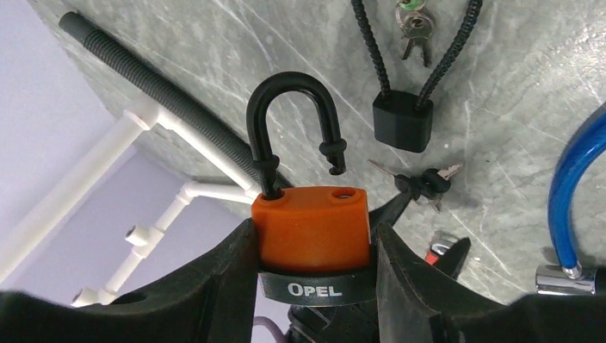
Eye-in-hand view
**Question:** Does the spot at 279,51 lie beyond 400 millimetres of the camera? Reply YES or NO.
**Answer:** NO

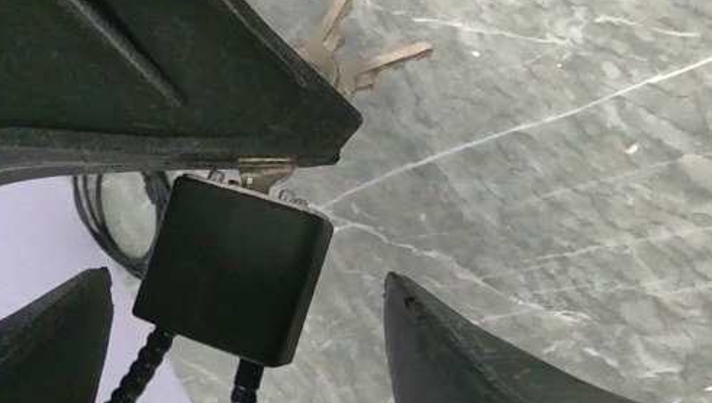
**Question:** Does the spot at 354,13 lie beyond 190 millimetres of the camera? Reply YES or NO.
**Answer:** YES

